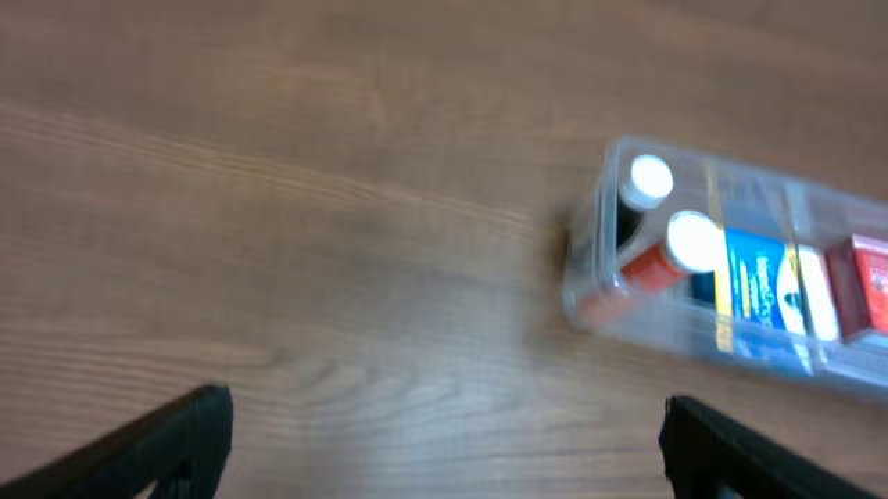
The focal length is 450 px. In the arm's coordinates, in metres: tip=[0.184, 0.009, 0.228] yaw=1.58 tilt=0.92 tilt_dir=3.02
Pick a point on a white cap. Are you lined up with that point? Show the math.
White cap: pixel (645, 187)
Going straight down, the gripper lands at: (380, 449)
Offset right in the picture ≈ 0.155 m
Offset up in the picture ≈ 0.157 m
Picture right, in the arm's axes = (cos(yaw), sin(yaw)) = (cos(1.58), sin(1.58)) = (-0.009, 1.000)
Picture up, in the arm's axes = (-sin(yaw), cos(yaw)) = (-1.000, -0.009)
Move = offset right × picture right + offset up × picture up = 0.155 × (-0.009, 1.000) + 0.157 × (-1.000, -0.009) = (-0.158, 0.154) m
New position = tip + move = (0.184, 0.009) + (-0.158, 0.154) = (0.026, 0.163) m
Distance to move = √((-0.158)² + 0.154²) = 0.221 m
Lined up (within 0.02 m)? 0.221 ≥ 0.02, so no
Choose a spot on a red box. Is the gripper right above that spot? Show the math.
Red box: pixel (858, 257)
Going straight down, the gripper lands at: (380, 449)
Offset right in the picture ≈ 0.368 m
Offset up in the picture ≈ 0.146 m
Picture right, in the arm's axes = (cos(yaw), sin(yaw)) = (cos(1.58), sin(1.58)) = (-0.009, 1.000)
Picture up, in the arm's axes = (-sin(yaw), cos(yaw)) = (-1.000, -0.009)
Move = offset right × picture right + offset up × picture up = 0.368 × (-0.009, 1.000) + 0.146 × (-1.000, -0.009) = (-0.149, 0.367) m
New position = tip + move = (0.184, 0.009) + (-0.149, 0.367) = (0.035, 0.376) m
Distance to move = √((-0.149)² + 0.367²) = 0.396 m
Lined up (within 0.02 m)? 0.396 ≥ 0.02, so no
